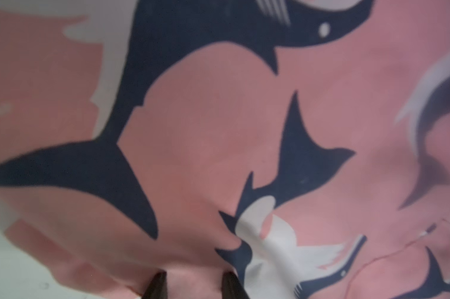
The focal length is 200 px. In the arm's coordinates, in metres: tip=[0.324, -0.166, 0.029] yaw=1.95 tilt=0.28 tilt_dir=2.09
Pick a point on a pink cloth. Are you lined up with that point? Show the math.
Pink cloth: pixel (13, 81)
Where the gripper would land: (195, 274)
Offset right in the picture ≈ -0.056 m
Offset up in the picture ≈ 0.084 m
Picture right, in the arm's axes = (cos(yaw), sin(yaw)) = (cos(1.95), sin(1.95)) = (-0.370, 0.929)
Picture up, in the arm's axes = (-sin(yaw), cos(yaw)) = (-0.929, -0.370)
Move = offset right × picture right + offset up × picture up = -0.056 × (-0.370, 0.929) + 0.084 × (-0.929, -0.370) = (-0.057, -0.083) m
Target = tip + move = (0.324, -0.166) + (-0.057, -0.083) = (0.267, -0.249) m
Length of the move = √((-0.057)² + (-0.083)²) = 0.101 m
Lined up (within 0.02 m)? 0.101 ≥ 0.02, so no
